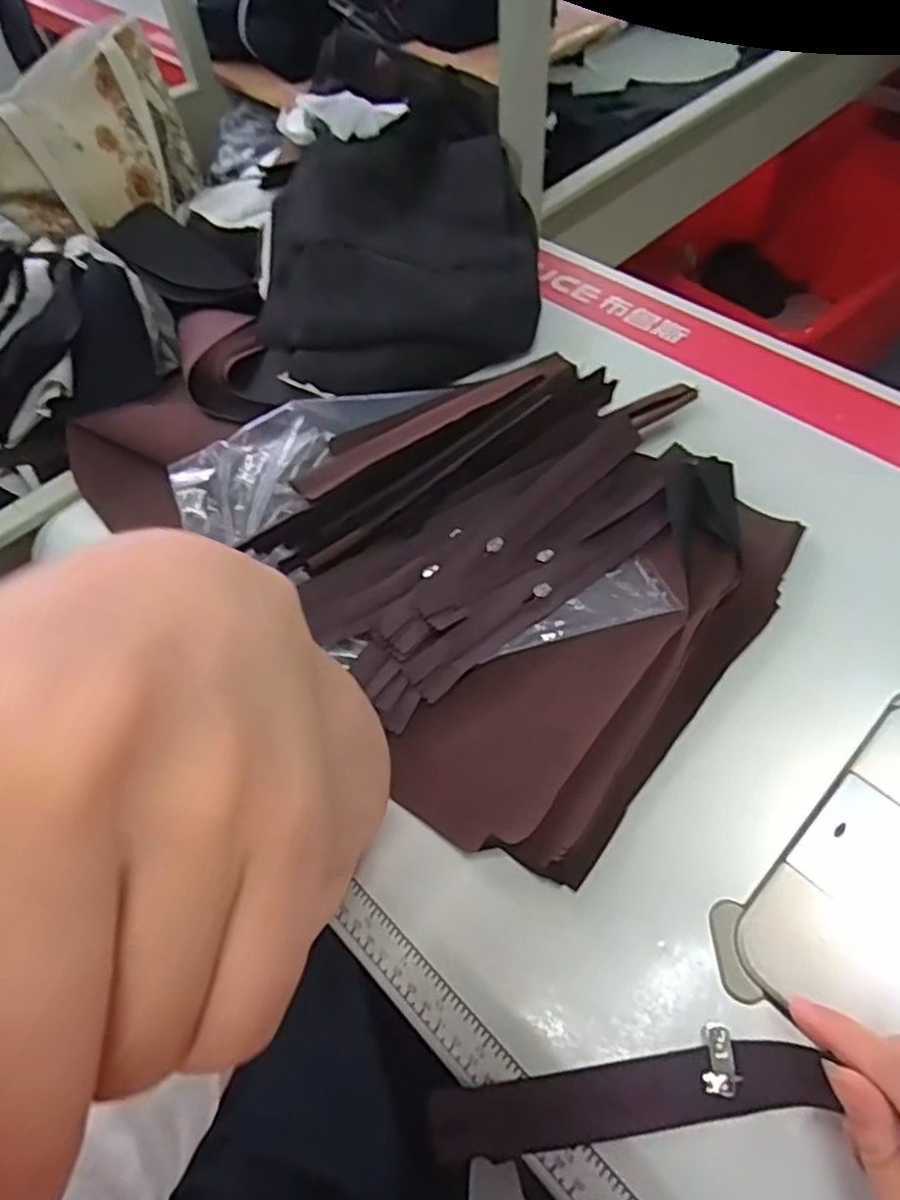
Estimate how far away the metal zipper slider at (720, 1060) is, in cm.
29.0
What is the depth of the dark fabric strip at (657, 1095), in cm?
29.1
